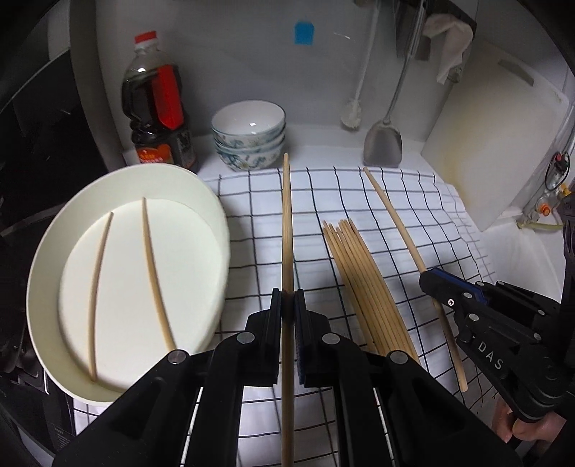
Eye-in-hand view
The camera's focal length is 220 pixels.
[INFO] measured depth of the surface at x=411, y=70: 30.0 cm
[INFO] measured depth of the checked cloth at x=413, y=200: 36.3 cm
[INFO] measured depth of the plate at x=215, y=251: 24.2 cm
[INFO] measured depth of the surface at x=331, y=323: 23.2 cm
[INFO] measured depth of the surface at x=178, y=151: 28.4 cm
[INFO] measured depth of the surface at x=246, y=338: 7.5 cm
